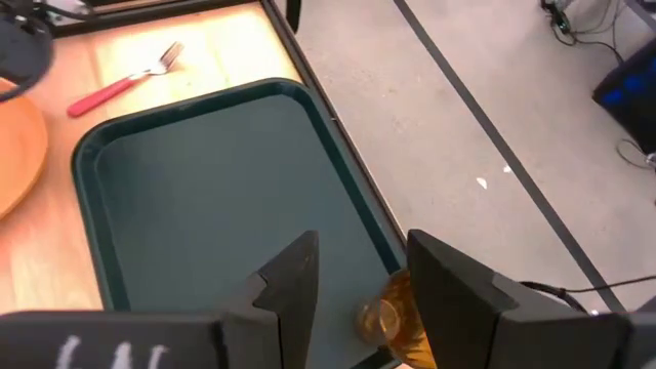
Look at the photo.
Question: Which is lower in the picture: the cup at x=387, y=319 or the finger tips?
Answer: In the picture, the cup at x=387, y=319 appears lower than the finger tips.

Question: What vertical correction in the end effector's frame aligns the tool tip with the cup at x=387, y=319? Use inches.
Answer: The gripper should go 7.1 inches down.

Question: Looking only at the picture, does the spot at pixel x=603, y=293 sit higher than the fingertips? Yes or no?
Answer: No.

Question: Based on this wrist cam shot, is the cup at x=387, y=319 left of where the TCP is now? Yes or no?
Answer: no

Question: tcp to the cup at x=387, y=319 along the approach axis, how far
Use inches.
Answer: Looks like 6.4 inches.

